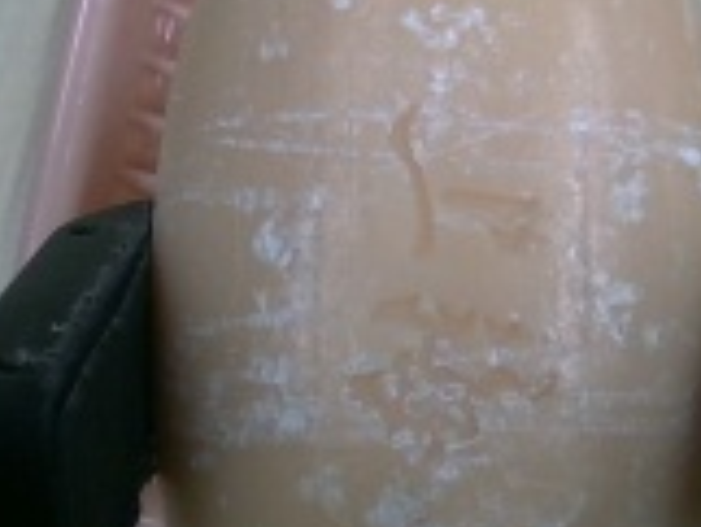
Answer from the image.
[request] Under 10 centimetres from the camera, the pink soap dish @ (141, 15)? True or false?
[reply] False
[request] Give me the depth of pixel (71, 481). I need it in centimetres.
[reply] 7 centimetres
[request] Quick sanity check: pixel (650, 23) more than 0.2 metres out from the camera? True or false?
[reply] False
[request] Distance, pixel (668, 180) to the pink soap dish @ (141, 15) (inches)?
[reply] 4 inches
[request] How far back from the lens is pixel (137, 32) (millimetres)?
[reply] 151 millimetres
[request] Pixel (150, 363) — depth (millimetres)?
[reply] 87 millimetres
